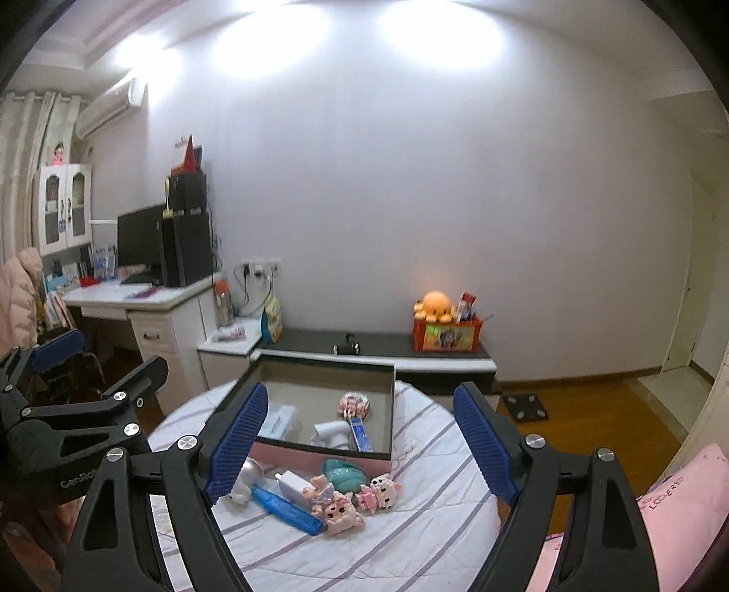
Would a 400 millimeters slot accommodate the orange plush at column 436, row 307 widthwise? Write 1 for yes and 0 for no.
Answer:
1
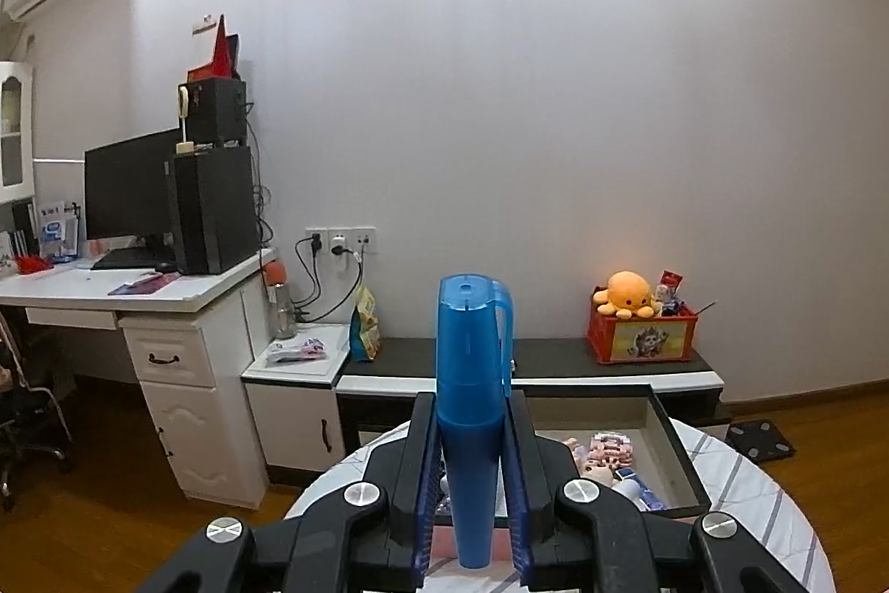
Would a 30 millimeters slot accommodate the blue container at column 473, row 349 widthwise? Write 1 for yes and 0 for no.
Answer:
1
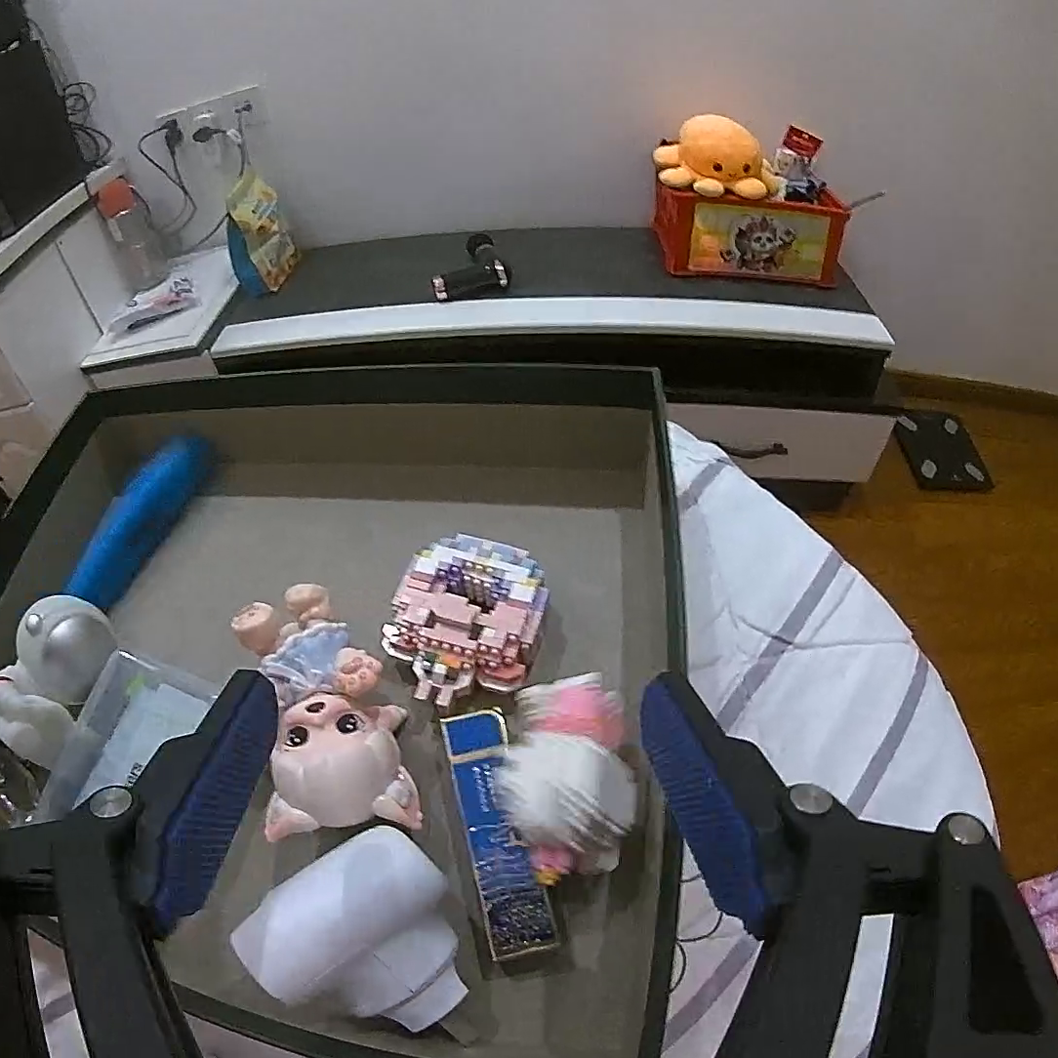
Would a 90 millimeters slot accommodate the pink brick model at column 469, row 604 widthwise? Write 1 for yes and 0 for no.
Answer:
1
